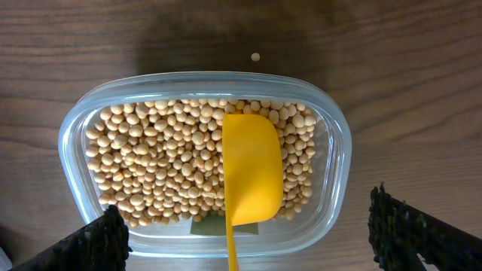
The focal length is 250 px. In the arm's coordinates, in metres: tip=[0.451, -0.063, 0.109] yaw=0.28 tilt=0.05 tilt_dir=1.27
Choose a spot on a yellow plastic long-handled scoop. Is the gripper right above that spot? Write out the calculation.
Yellow plastic long-handled scoop: at (251, 151)
Where the gripper would land: (236, 172)
Offset right in the picture ≈ 0.009 m
Offset up in the picture ≈ 0.009 m
Picture right, in the arm's axes = (cos(yaw), sin(yaw)) = (cos(0.28), sin(0.28)) = (0.961, 0.276)
Picture up, in the arm's axes = (-sin(yaw), cos(yaw)) = (-0.276, 0.961)
Move = offset right · picture right + offset up · picture up = 0.009 · (0.961, 0.276) + 0.009 · (-0.276, 0.961) = (0.006, 0.011) m
Target = tip + move = (0.451, -0.063) + (0.006, 0.011) = (0.457, -0.052) m
Distance to move = √(0.006² + 0.011²) = 0.013 m
Lined up (within 0.02 m)? 0.013 < 0.02, so yes
